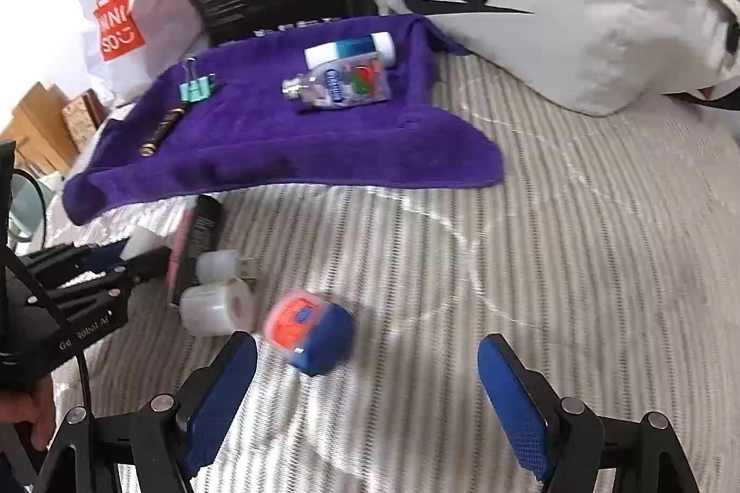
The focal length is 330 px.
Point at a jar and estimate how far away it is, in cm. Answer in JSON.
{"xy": [310, 331], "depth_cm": 14.2}
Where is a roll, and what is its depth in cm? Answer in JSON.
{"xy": [216, 307], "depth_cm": 14.9}
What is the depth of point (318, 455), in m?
0.13
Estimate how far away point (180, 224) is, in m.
0.21
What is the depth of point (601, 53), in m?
0.16
